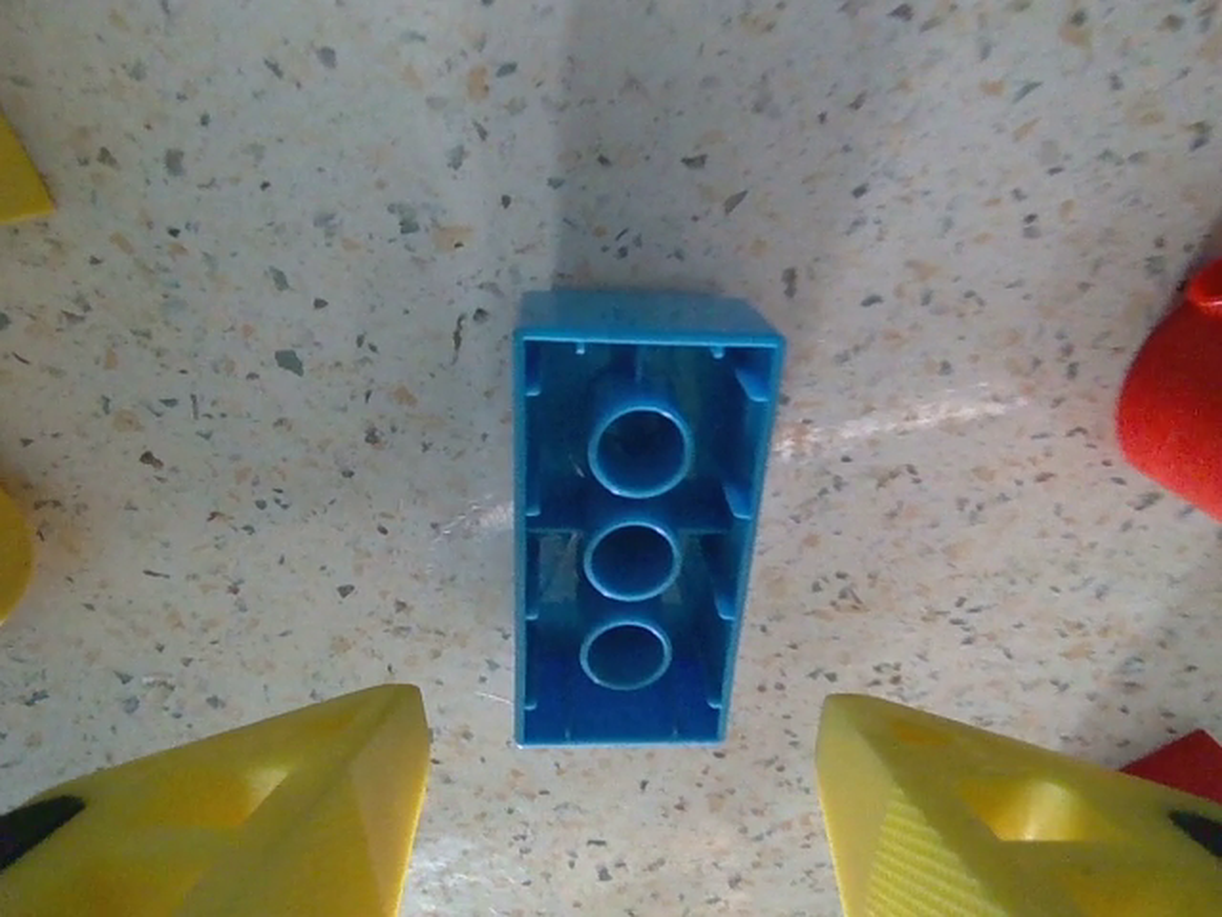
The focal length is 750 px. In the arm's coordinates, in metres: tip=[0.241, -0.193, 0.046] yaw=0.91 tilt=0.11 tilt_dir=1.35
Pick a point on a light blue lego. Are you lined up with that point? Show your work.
Light blue lego: pixel (646, 392)
Spot straight below the gripper: (611, 655)
Offset right in the image ≈ 0.005 m
Offset up in the image ≈ 0.039 m
Image right, in the arm's axes = (cos(yaw), sin(yaw)) = (cos(0.91), sin(0.91)) = (0.614, 0.790)
Image up, in the arm's axes = (-sin(yaw), cos(yaw)) = (-0.790, 0.614)
Move = offset right · image right + offset up · image up = 0.005 · (0.614, 0.790) + 0.039 · (-0.790, 0.614) = (-0.028, 0.028) m
Goal = tip + move = (0.241, -0.193) + (-0.028, 0.028) = (0.213, -0.165) m
Length of the move = √((-0.028)² + 0.028²) = 0.040 m
Lined up (within 0.02 m)? 0.040 ≥ 0.02, so no
